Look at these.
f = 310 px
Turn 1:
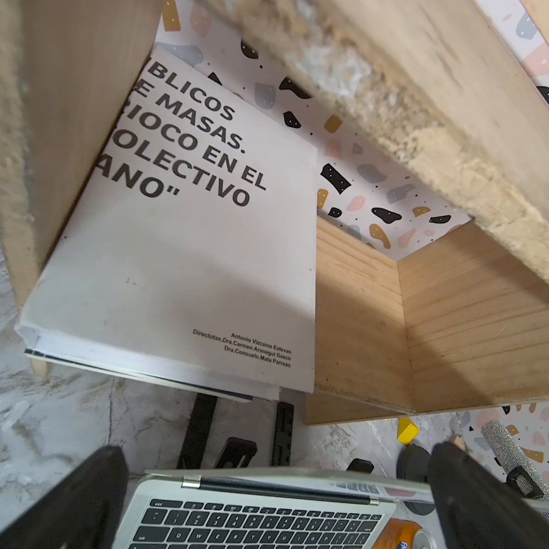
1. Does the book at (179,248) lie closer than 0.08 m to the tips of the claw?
no
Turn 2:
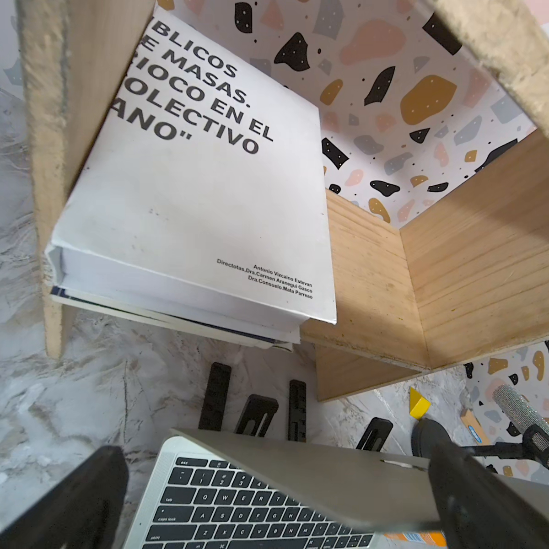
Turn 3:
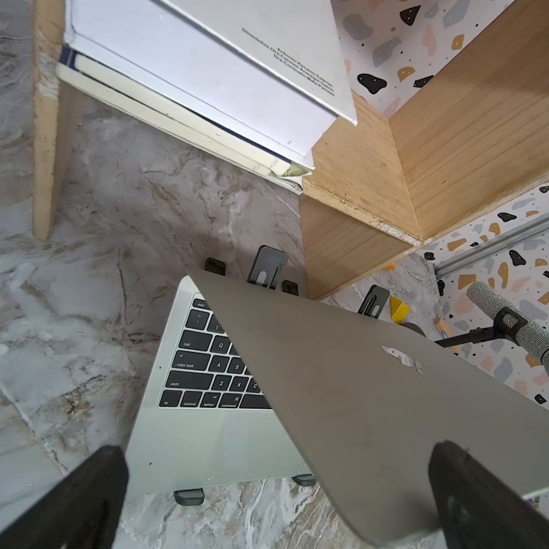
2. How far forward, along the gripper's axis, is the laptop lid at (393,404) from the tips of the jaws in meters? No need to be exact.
0.05 m
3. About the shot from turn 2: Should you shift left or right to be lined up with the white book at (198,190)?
left
